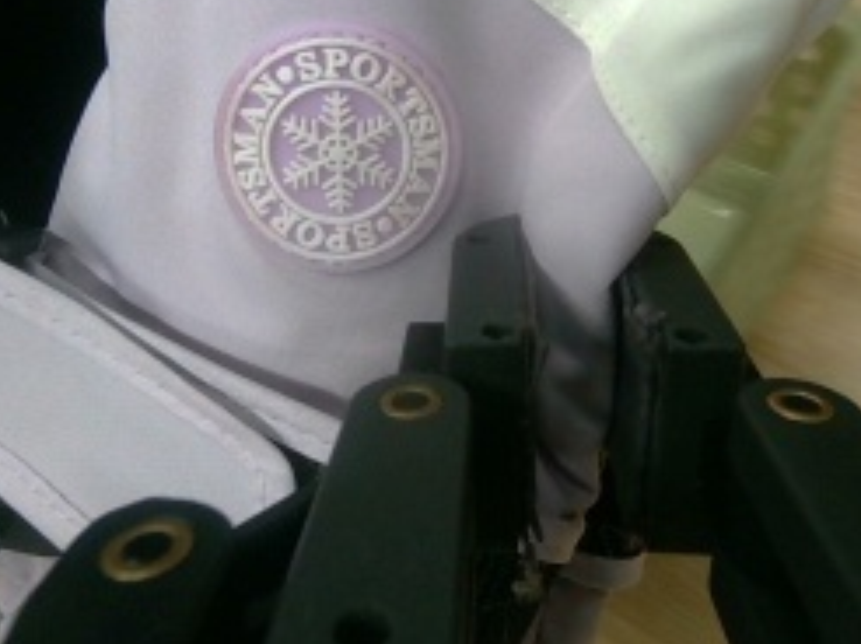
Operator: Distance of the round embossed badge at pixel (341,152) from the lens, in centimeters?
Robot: 9.2
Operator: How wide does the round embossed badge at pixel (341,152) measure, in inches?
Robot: 1.1
